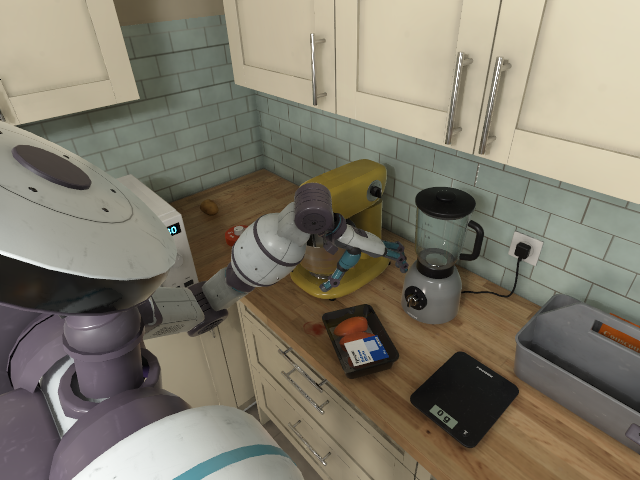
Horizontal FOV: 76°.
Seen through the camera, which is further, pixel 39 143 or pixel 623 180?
pixel 623 180

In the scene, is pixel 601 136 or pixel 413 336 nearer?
pixel 601 136

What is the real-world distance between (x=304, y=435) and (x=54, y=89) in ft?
4.574

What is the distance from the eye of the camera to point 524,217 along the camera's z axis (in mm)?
1155

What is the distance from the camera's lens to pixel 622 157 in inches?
25.12

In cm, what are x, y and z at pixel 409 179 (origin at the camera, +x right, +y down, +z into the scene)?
(30.8, -20.8, 141.7)

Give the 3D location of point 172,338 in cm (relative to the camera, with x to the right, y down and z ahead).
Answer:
(-51.5, 34.4, 143.8)

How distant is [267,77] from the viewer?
4.082ft

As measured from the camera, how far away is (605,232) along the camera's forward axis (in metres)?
1.010

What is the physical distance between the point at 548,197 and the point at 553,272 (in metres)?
0.222

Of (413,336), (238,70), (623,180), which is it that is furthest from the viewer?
(238,70)

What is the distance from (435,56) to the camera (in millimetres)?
814

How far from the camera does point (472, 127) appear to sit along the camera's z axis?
806 mm

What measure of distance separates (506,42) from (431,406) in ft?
2.499

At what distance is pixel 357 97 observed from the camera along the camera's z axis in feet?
3.288

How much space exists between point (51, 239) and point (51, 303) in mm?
42

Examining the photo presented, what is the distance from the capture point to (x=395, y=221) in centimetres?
155.2

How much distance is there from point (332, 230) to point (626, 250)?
72.0 centimetres

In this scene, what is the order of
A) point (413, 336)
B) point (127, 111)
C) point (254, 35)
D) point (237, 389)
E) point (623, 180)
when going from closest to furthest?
1. point (623, 180)
2. point (413, 336)
3. point (254, 35)
4. point (127, 111)
5. point (237, 389)

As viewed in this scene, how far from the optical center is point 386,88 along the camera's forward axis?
936 millimetres

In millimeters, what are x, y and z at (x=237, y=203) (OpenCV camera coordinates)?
(-365, -162, 1826)

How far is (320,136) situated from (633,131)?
119.2 centimetres

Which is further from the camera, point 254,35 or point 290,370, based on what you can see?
point 290,370
